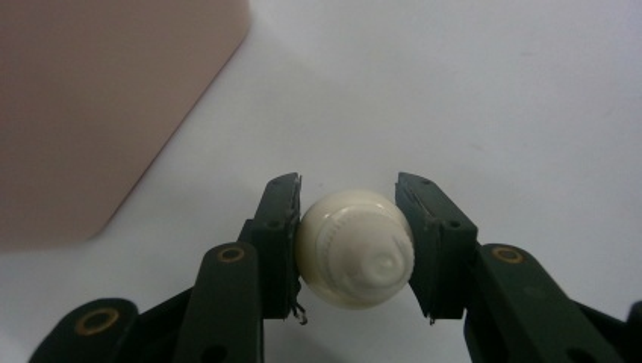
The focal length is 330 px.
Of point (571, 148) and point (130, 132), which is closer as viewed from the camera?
point (130, 132)

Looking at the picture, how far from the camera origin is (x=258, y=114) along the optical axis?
0.522 ft

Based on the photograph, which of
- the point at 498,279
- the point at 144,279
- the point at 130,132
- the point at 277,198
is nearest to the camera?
the point at 498,279

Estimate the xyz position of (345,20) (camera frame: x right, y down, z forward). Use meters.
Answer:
(0.013, -0.081, 0.166)

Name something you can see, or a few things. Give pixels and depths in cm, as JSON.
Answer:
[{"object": "small white bottle", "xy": [356, 250], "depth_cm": 7.1}]

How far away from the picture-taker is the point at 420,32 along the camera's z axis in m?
0.164

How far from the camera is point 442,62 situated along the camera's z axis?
0.531ft

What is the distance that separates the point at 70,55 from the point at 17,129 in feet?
0.079

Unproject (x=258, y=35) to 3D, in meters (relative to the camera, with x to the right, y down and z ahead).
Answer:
(-0.031, -0.073, 0.165)

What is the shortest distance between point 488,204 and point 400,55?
0.083 metres

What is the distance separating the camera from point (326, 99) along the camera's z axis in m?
0.160

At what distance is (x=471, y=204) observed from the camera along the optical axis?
15.2cm

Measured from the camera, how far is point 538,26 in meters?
0.164

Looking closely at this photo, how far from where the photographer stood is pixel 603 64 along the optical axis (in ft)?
0.528

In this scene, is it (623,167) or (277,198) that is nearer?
(277,198)

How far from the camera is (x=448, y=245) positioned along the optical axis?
7.3 cm

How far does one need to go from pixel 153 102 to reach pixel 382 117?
0.100 m

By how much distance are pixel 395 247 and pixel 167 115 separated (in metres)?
0.117
